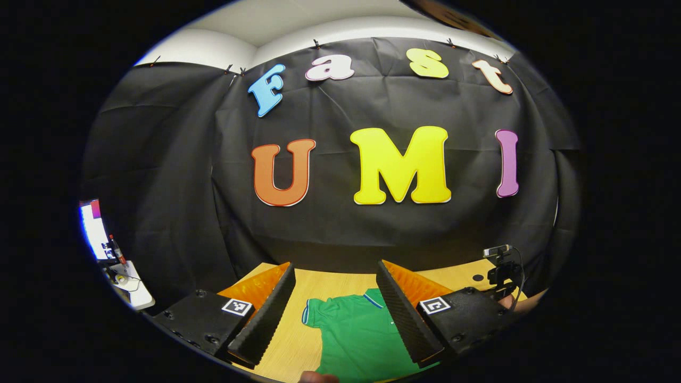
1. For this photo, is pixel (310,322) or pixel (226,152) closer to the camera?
pixel (310,322)
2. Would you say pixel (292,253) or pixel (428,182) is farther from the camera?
pixel (292,253)
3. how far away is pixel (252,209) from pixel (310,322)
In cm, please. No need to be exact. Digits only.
57
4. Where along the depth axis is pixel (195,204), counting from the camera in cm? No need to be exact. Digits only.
58
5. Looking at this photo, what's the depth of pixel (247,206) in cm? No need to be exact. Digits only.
70
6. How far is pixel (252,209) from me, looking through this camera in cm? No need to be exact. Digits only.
70
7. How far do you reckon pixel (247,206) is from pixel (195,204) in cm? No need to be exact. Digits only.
28
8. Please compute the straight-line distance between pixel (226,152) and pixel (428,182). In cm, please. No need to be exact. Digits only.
88
